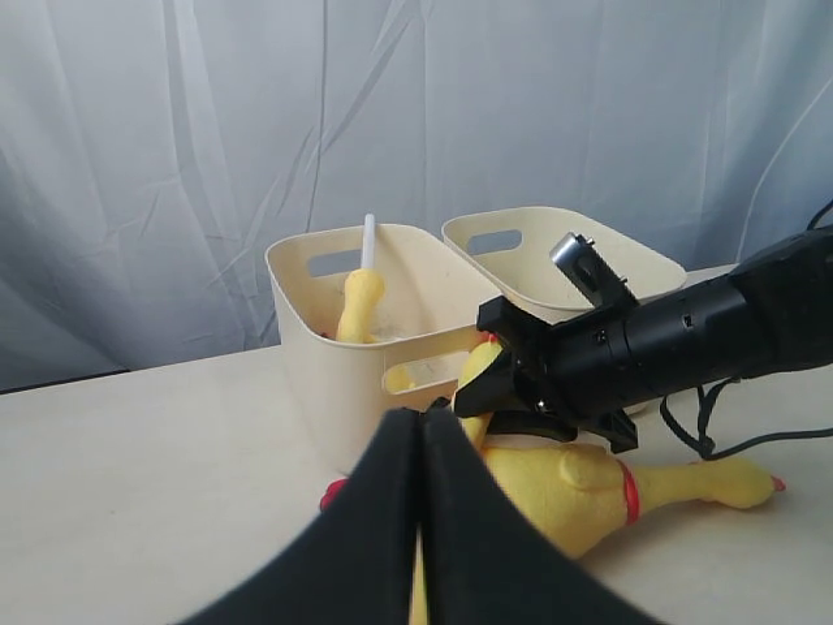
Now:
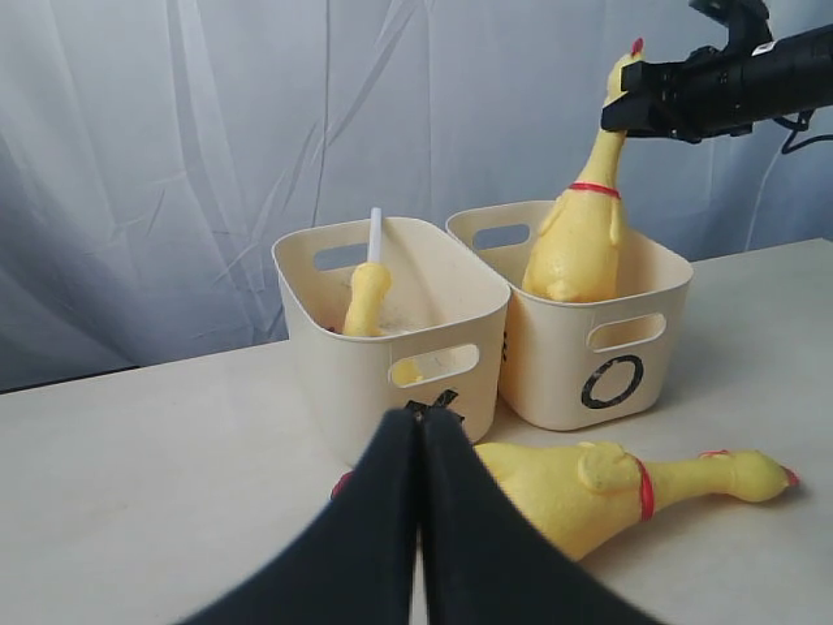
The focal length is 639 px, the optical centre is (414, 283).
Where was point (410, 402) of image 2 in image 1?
[404, 408]
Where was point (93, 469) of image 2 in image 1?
[81, 473]
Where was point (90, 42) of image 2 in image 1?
[86, 45]
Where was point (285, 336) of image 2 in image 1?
[277, 341]
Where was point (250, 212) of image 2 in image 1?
[244, 217]
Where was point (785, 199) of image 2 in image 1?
[775, 212]
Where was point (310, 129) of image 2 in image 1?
[305, 135]
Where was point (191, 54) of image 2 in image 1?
[188, 58]
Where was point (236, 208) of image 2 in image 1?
[230, 213]
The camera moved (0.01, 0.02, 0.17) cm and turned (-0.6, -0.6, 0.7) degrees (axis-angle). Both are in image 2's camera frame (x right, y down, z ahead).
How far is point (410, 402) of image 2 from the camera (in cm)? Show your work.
In image 1: (404, 408)
Lens distortion: small
Without the rotation = (404, 408) rotated by (0.6, 0.6, -0.7) degrees = (412, 401)
Parallax in x = 412 − 410 = 2 px, too small to triangulate
Depth by eye ≈ 51.8 cm
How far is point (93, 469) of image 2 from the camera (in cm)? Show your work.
In image 1: (81, 473)
Lens distortion: small
Without the rotation = (81, 473) rotated by (0.6, 0.6, -0.7) degrees = (93, 469)
Parallax in x = 93 − 93 = 0 px, too small to triangulate
Depth by eye ≈ 55.8 cm
